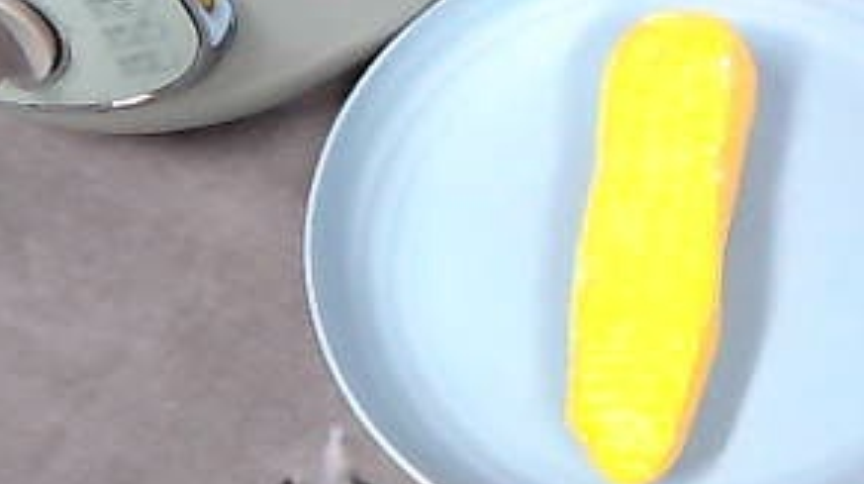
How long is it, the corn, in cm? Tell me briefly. About 13 centimeters.
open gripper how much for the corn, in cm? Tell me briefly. Looks like 4 centimeters.
